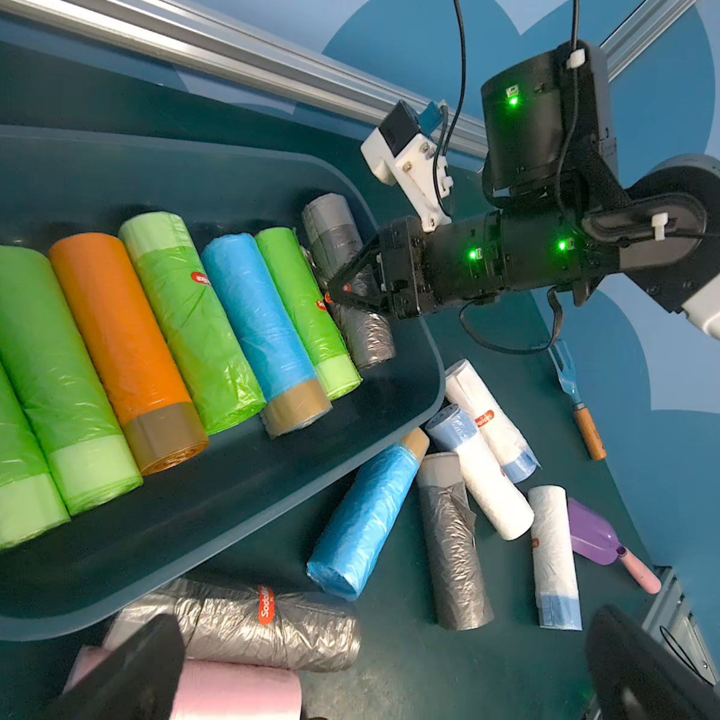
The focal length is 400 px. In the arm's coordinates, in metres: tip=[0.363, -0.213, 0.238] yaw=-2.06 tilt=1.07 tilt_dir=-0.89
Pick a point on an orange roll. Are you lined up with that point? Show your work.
Orange roll: at (107, 301)
Where the gripper would land, going straight down: (196, 607)
Error right in the picture ≈ -0.084 m
Error up in the picture ≈ 0.157 m
Picture right, in the arm's axes = (cos(yaw), sin(yaw)) = (cos(-2.06), sin(-2.06)) = (-0.470, -0.883)
Picture up, in the arm's axes = (-sin(yaw), cos(yaw)) = (0.883, -0.470)
Move = error right × picture right + error up × picture up = -0.084 × (-0.470, -0.883) + 0.157 × (0.883, -0.470) = (0.178, 0.000) m
Goal = tip + move = (0.363, -0.213) + (0.178, 0.000) = (0.541, -0.213) m
Distance to move = √(0.178² + 0.000²) = 0.178 m
Lined up (within 0.02 m)? 0.178 ≥ 0.02, so no
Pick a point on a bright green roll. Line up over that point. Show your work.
Bright green roll: at (279, 246)
Where the gripper would land, going straight down: (196, 607)
Error right in the picture ≈ 0.013 m
Error up in the picture ≈ 0.247 m
Picture right, in the arm's axes = (cos(yaw), sin(yaw)) = (cos(-2.06), sin(-2.06)) = (-0.470, -0.883)
Picture up, in the arm's axes = (-sin(yaw), cos(yaw)) = (0.883, -0.470)
Move = error right × picture right + error up × picture up = 0.013 × (-0.470, -0.883) + 0.247 × (0.883, -0.470) = (0.212, -0.128) m
Goal = tip + move = (0.363, -0.213) + (0.212, -0.128) = (0.575, -0.341) m
Distance to move = √(0.212² + (-0.128)²) = 0.248 m
Already lined up (within 0.02 m)? 0.248 ≥ 0.02, so no
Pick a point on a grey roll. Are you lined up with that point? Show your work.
Grey roll: at (447, 516)
Where the gripper would land, going straight down: (196, 607)
Error right in the picture ≈ 0.208 m
Error up in the picture ≈ 0.069 m
Picture right, in the arm's axes = (cos(yaw), sin(yaw)) = (cos(-2.06), sin(-2.06)) = (-0.470, -0.883)
Picture up, in the arm's axes = (-sin(yaw), cos(yaw)) = (0.883, -0.470)
Move = error right × picture right + error up × picture up = 0.208 × (-0.470, -0.883) + 0.069 × (0.883, -0.470) = (-0.037, -0.216) m
Goal = tip + move = (0.363, -0.213) + (-0.037, -0.216) = (0.326, -0.429) m
Distance to move = √((-0.037)² + (-0.216)²) = 0.219 m
Lined up (within 0.02 m)? 0.219 ≥ 0.02, so no
